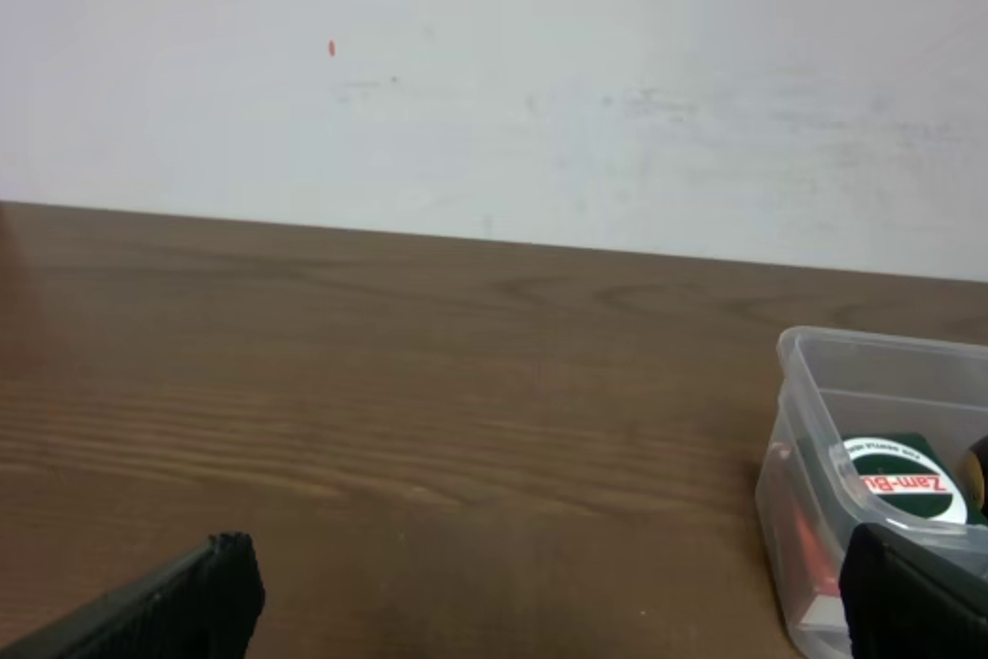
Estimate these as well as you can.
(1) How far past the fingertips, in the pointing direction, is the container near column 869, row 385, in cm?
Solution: Still 20.1cm.
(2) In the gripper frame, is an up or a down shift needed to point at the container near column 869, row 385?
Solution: Move the gripper down.
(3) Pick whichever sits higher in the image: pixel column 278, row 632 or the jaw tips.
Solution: In the image, the jaw tips appear higher than pixel column 278, row 632.
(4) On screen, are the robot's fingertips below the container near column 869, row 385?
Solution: Yes.
